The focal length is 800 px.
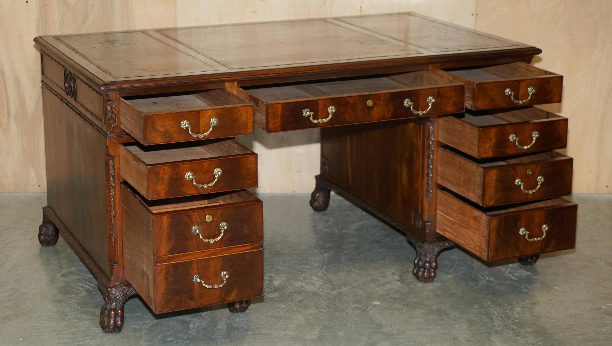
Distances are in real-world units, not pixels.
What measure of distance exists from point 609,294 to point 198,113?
163 cm

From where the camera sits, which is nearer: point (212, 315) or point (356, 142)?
point (212, 315)

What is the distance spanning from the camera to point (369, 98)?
252 centimetres

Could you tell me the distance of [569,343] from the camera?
2523 millimetres

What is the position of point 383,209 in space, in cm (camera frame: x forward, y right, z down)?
(325, 31, 15)

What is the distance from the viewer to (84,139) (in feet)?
8.63

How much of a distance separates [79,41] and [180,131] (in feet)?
2.90

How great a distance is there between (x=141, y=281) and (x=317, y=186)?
1401 mm

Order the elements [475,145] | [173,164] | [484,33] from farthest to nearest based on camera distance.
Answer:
1. [484,33]
2. [475,145]
3. [173,164]

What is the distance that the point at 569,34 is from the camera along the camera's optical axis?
3730mm

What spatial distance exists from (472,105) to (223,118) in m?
0.89

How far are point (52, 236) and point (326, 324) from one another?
1247 mm

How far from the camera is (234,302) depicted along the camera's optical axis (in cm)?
267

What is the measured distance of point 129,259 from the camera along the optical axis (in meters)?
2.51

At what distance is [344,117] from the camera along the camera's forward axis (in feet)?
8.23

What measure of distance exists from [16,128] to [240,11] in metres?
1.16

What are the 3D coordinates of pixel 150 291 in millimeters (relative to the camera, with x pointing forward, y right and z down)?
(2359, -461, 351)

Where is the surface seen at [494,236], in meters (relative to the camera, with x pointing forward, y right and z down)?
(2.68, 0.64, 0.21)

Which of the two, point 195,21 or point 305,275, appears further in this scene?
point 195,21

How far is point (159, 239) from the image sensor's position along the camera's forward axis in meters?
2.30

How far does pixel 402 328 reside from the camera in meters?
2.62

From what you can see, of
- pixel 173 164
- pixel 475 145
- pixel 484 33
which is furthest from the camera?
pixel 484 33

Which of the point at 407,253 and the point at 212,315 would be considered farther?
the point at 407,253
